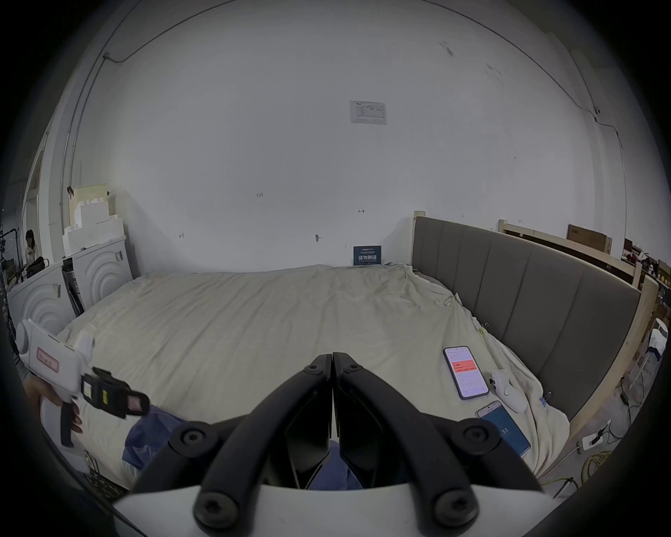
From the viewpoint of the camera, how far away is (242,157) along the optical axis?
1.00 meters

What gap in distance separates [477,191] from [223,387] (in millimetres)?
1724

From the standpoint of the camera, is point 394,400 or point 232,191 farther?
point 232,191

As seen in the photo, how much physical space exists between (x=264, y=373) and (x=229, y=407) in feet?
0.41

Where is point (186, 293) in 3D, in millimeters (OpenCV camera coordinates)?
(-754, 125, 815)

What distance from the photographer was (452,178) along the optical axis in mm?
1102

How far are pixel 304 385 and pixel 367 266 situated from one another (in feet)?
3.67

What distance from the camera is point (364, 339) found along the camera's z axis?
1.768 ft

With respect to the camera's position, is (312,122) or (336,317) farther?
(312,122)

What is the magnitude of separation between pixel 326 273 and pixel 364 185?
0.57 meters

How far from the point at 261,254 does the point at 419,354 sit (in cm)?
105.8

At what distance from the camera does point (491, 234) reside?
0.49m

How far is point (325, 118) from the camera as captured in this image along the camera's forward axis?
3.161 feet

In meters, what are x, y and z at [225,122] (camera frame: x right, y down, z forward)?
(-0.702, -0.931, 0.910)

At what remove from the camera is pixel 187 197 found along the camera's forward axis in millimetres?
1037

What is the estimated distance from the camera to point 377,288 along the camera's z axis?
33.02 inches

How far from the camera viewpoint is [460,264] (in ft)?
2.13

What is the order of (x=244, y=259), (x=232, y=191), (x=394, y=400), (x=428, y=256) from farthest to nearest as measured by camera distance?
(x=244, y=259)
(x=232, y=191)
(x=428, y=256)
(x=394, y=400)

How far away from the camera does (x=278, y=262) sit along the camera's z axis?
1.22m

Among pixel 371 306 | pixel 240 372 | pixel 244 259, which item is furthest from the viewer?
pixel 244 259

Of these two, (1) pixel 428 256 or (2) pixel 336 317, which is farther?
(1) pixel 428 256

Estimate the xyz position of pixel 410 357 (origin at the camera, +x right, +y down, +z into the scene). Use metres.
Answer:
(0.189, 0.225, 0.449)

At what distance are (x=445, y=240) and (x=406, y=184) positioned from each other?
0.54 m
